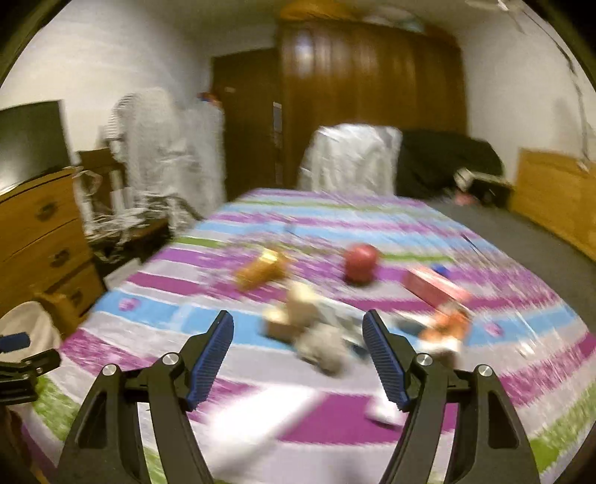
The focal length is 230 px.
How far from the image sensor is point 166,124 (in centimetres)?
113.9

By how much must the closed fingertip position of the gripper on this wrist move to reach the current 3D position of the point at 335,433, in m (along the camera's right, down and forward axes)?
(0.032, 0.121, 0.023)

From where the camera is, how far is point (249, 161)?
244.0cm

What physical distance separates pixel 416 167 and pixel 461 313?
1649mm

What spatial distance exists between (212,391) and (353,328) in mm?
173

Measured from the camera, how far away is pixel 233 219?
0.746m

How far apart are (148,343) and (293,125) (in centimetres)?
206.5

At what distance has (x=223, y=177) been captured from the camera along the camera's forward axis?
2.026 metres

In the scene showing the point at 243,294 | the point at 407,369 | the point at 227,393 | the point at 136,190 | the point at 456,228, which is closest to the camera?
the point at 407,369

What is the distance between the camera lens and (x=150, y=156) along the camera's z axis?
3.682 feet

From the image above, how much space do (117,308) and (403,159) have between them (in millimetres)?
1902

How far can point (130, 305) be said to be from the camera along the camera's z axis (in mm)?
300

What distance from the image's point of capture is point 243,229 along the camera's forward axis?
0.653 metres

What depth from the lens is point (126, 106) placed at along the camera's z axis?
959mm

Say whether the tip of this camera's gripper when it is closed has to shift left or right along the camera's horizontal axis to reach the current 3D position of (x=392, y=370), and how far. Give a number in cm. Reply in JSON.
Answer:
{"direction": "right", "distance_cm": 3.5}

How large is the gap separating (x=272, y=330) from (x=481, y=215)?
4.202 feet

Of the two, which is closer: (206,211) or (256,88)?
(206,211)

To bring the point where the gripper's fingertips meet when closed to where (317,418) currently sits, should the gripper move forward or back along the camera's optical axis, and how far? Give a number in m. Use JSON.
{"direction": "forward", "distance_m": 0.040}

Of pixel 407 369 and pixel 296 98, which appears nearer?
pixel 407 369

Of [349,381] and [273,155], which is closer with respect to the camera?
[349,381]

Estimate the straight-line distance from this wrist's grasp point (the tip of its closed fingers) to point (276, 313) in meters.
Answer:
0.154

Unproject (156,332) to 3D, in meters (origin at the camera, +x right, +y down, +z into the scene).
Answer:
(-0.193, 0.108, 0.259)

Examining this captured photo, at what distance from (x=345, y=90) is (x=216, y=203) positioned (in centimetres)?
156.0

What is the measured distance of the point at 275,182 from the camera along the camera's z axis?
2.533 m

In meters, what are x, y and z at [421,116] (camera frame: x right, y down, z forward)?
(1.182, -1.313, 1.659)

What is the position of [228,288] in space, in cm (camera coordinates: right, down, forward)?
(-11.5, 5.9, 37.3)

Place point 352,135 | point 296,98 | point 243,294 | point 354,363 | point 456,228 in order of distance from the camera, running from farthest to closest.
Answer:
point 296,98 > point 352,135 > point 456,228 > point 243,294 > point 354,363
